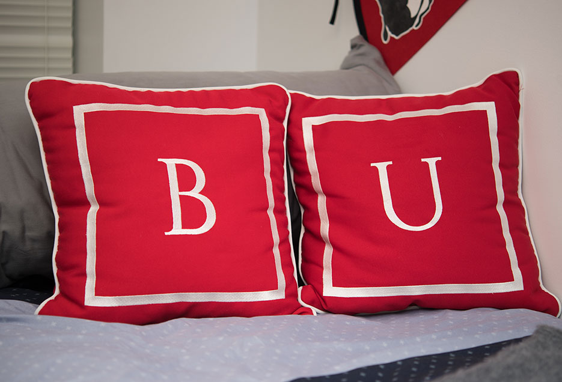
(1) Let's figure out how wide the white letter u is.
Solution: About 12.6 centimetres.
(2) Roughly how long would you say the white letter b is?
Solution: About 11.8 centimetres.
